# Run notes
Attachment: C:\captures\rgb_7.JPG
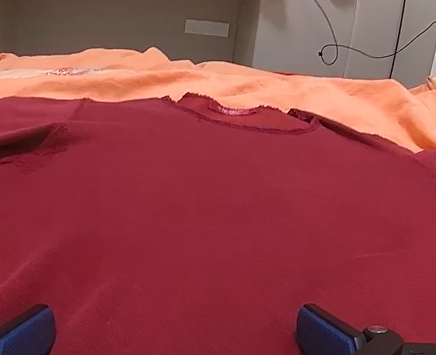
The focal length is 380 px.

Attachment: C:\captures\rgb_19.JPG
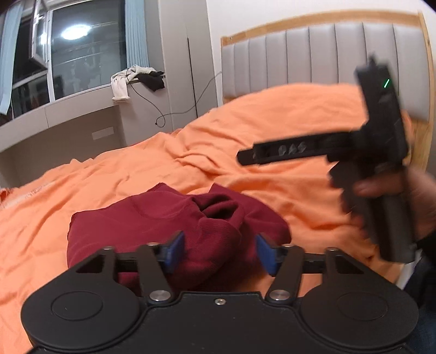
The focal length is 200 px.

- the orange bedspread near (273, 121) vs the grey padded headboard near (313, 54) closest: orange bedspread
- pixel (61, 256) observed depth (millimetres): 221
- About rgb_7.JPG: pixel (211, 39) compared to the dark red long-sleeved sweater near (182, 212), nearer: dark red long-sleeved sweater near (182, 212)
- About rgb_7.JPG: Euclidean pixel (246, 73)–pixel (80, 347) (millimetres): 1017
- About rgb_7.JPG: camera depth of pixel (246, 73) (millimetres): 1068
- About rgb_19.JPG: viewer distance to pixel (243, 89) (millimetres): 1260
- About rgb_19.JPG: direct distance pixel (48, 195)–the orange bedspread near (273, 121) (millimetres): 655
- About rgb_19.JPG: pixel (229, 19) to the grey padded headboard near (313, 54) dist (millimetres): 1076
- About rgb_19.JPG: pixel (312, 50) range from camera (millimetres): 773
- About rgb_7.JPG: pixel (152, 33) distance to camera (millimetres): 1978
